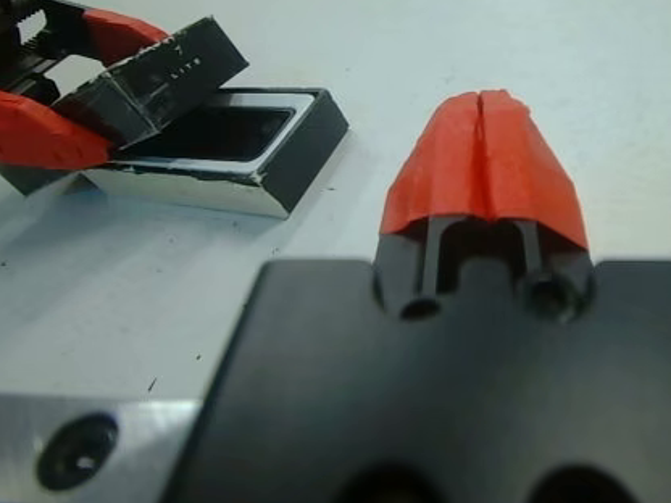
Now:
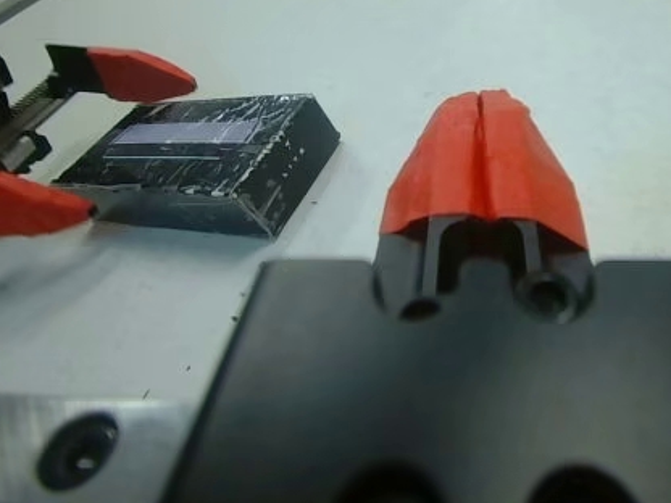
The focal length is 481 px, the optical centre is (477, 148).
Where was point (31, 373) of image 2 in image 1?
[35, 350]
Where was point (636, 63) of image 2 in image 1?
[656, 58]
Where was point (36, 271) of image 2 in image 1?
[40, 247]
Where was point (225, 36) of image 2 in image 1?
[233, 15]
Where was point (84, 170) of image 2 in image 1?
moved
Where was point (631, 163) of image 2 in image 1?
[650, 160]
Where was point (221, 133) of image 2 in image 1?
moved
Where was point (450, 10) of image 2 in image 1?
out of view
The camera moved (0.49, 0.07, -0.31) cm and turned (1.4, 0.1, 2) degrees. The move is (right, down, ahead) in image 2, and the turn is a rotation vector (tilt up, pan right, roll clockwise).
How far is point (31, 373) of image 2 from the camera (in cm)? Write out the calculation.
Match in image 1: (35, 350)
Lens distortion: too large to triangulate
Depth by eye ≈ 16.0 cm
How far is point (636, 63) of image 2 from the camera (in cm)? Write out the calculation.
Match in image 1: (656, 58)
Lens distortion: small
With the camera's turn undone = (656, 58) rotated by (-1.4, -0.1, -2) degrees = (651, 64)
Disparity in x = 651 − 636 = 15 px
Pixels from centre = 651 − 477 = 174 px
Depth = (focal length × move right − pixels from centre × move ahead) ÷ disparity = (481 × 0.49 − 174 × (-0.31)) ÷ 15 = (235.69 − (-53.94)) ÷ 15 = 289.63 ÷ 15 = 19.3 cm
